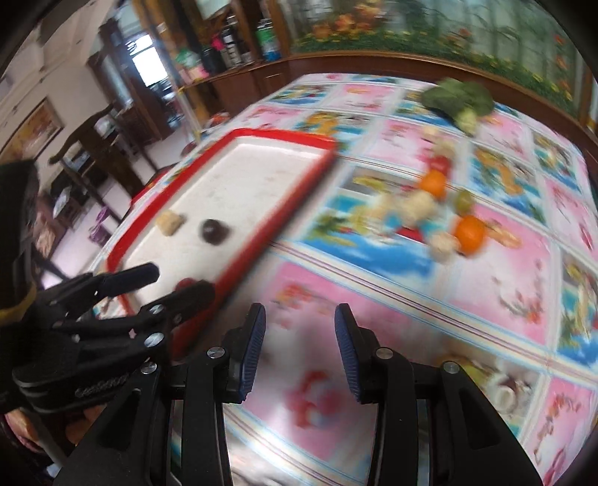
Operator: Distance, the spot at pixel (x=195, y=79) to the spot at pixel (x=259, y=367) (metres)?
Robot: 2.06 m
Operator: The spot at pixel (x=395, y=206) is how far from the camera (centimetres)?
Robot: 21 cm
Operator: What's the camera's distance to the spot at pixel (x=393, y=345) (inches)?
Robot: 6 in
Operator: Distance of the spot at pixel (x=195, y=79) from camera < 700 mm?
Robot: No
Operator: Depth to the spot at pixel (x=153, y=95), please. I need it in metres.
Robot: 2.41 m
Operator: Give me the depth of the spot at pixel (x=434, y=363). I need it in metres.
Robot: 0.13 m
